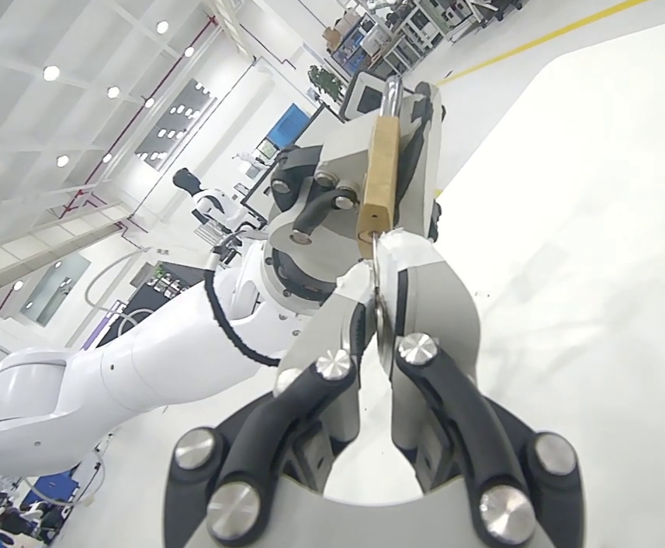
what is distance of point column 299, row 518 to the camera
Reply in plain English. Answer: The distance from the camera to point column 299, row 518 comes out to 0.2 ft.
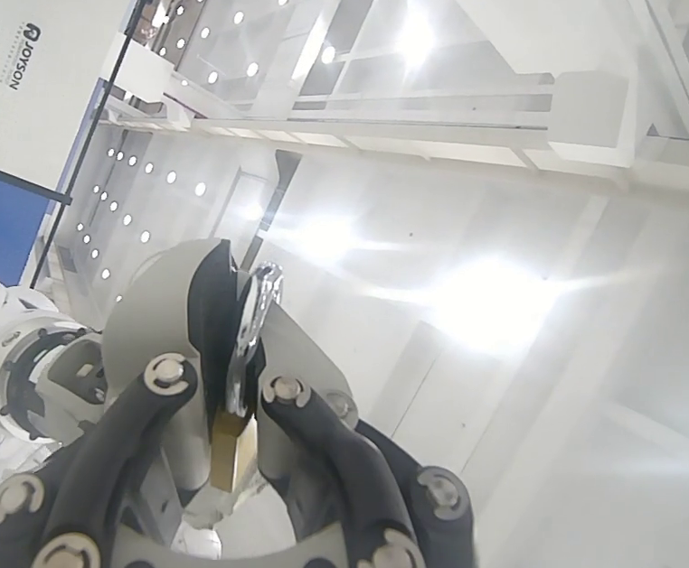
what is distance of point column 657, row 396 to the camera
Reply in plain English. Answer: The distance from the camera to point column 657, row 396 comes out to 11.5 ft.
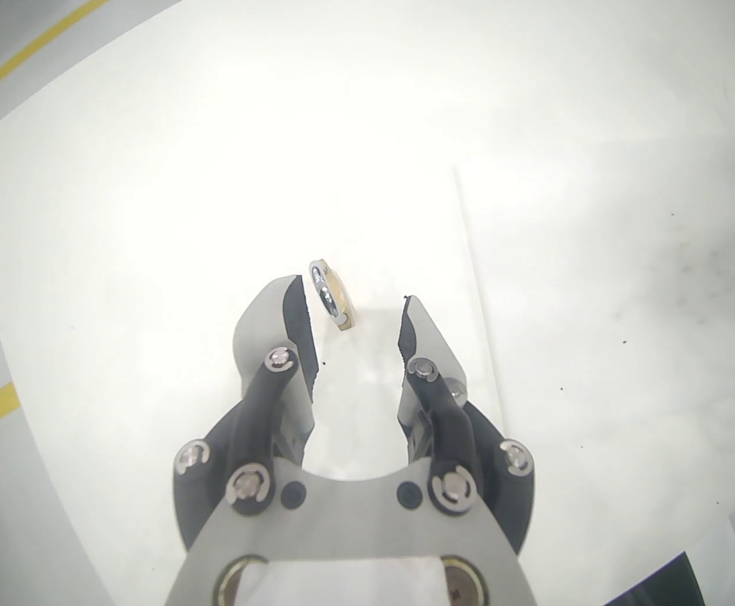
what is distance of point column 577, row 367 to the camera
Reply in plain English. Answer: The distance from the camera to point column 577, row 367 comes out to 0.6 ft.
